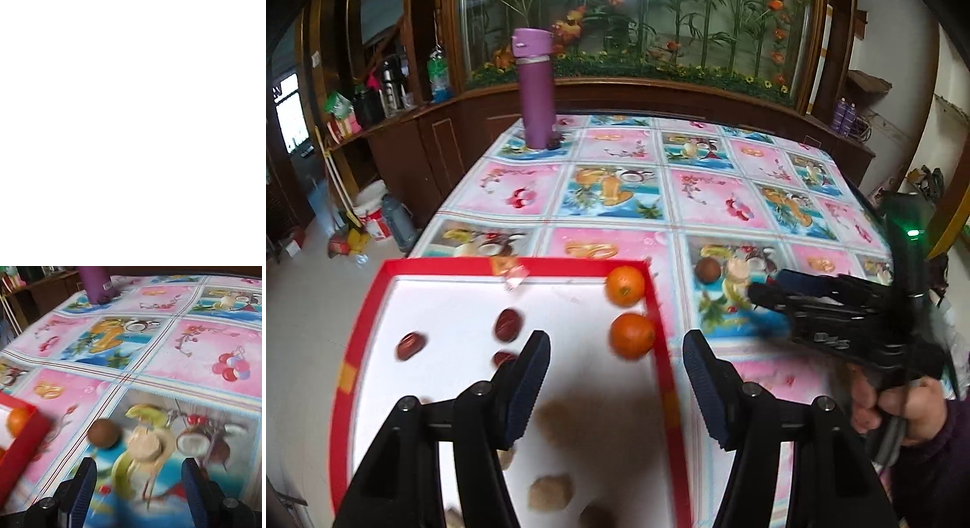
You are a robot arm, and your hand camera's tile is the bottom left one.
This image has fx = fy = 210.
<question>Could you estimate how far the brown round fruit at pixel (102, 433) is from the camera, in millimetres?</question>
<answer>150</answer>
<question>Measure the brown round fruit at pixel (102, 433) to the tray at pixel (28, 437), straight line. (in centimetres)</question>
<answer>7.0</answer>
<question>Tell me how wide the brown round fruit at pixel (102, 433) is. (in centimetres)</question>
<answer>2.4</answer>
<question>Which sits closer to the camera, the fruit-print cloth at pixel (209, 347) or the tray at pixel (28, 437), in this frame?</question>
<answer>tray</answer>
